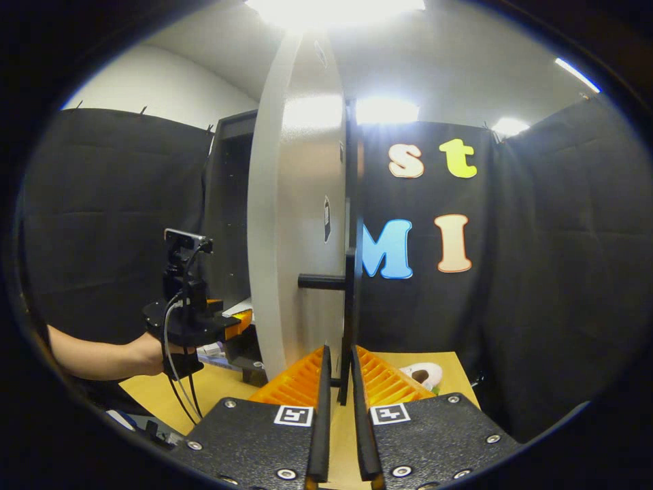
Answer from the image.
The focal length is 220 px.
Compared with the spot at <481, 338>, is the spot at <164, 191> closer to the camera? Yes
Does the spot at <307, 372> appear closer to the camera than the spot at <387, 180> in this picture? Yes
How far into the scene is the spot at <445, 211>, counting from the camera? 0.921 metres
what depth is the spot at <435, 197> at 0.945 metres
